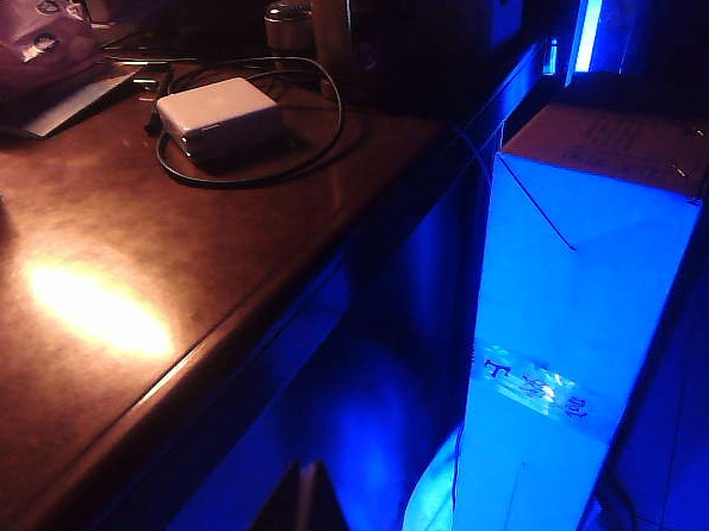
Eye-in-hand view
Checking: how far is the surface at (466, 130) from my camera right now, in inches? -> approx. 18.5 inches
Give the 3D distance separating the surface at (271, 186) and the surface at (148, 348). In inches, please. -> approx. 6.2 inches
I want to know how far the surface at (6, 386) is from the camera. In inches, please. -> approx. 9.8 inches
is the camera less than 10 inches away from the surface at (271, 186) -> no
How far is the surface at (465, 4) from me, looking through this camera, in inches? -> approx. 19.9 inches
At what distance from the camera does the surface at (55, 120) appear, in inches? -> approx. 19.5 inches
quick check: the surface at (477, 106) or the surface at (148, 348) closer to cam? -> the surface at (148, 348)
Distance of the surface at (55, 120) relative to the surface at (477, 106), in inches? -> approx. 15.0 inches
